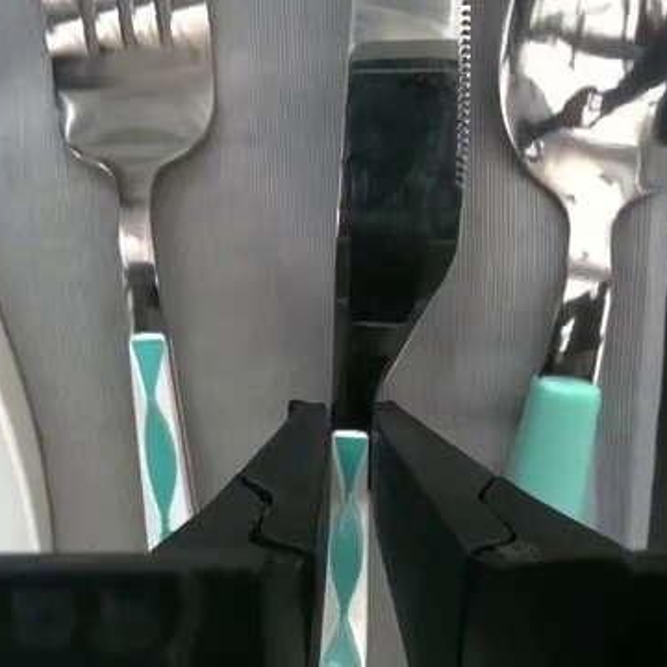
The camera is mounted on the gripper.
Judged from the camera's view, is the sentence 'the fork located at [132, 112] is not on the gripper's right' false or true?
true
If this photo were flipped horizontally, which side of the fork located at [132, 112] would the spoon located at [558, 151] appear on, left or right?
left
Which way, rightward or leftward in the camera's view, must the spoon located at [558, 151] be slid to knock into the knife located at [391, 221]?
leftward
